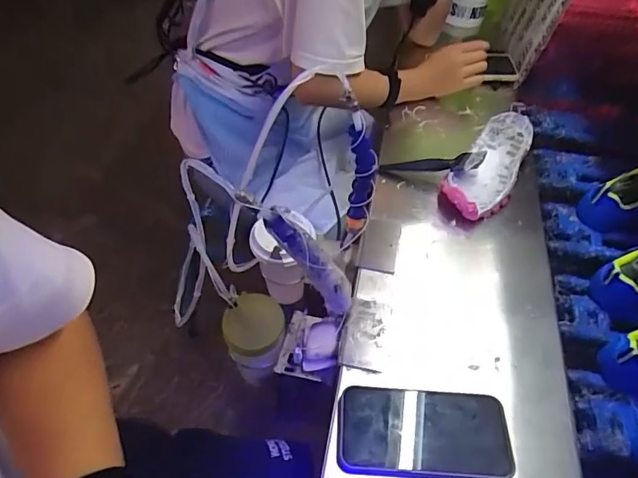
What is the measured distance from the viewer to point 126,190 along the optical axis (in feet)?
5.950

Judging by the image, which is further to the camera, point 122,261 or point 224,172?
point 122,261

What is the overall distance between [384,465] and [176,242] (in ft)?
4.448

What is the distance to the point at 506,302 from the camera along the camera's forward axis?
58.1cm

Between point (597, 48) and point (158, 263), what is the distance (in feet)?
5.051

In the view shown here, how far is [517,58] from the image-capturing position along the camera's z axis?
3.085 feet

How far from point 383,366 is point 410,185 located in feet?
1.009

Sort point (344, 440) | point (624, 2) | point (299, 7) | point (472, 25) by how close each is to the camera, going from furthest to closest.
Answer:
1. point (624, 2)
2. point (472, 25)
3. point (299, 7)
4. point (344, 440)

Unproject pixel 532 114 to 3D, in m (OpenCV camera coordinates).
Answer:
(0.411, -0.240, 0.898)

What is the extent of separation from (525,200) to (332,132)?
40.3 centimetres

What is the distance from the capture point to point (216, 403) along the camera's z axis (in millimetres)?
1302

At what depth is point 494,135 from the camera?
76.4cm

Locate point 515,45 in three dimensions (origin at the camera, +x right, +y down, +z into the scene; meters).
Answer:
(0.399, -0.393, 0.948)

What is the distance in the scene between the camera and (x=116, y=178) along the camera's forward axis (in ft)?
5.944

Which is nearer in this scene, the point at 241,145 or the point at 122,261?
the point at 241,145

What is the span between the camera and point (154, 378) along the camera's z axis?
132.6cm

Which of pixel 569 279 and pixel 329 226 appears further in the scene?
pixel 329 226

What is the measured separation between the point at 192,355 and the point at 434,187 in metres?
0.955

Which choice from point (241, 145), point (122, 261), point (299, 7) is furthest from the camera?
point (122, 261)

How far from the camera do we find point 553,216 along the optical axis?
2.374 feet

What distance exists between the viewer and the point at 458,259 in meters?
0.622

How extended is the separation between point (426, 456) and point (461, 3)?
38.16 inches

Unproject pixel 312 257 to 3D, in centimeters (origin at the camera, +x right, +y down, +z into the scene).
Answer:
(-0.6, 1.9, 48.2)
